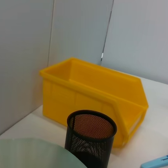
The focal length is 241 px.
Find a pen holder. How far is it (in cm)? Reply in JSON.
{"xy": [90, 142], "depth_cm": 37.2}
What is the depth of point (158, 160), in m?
0.480
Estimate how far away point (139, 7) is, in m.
0.816
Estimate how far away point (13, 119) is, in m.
0.543
